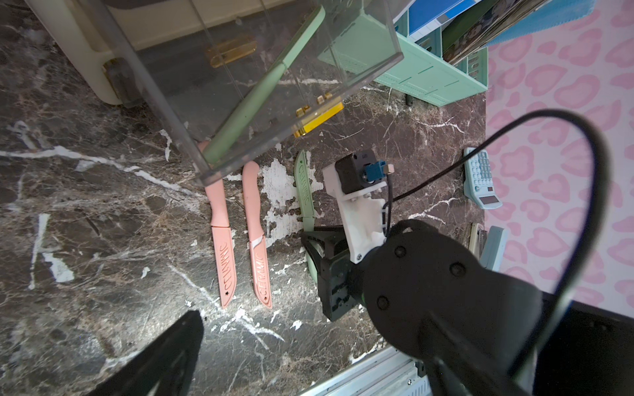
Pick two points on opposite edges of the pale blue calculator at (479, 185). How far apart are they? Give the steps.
Physical size ≈ 12.2 cm
Endpoints: (471, 158), (486, 209)
Size in pixels = √((486 - 471)² + (209 - 158)²) = 53 px
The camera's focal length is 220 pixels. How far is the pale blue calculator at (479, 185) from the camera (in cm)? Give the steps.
Distance from the camera = focal length × physical size / size in pixels = 220 × 12.2 / 53 = 50.6 cm
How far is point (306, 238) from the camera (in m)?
0.283
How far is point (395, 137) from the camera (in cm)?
40.9
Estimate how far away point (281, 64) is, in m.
0.167
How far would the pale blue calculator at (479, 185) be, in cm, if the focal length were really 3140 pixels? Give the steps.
Distance from the camera = focal length × physical size / size in pixels = 3140 × 12.2 / 53 = 722.8 cm
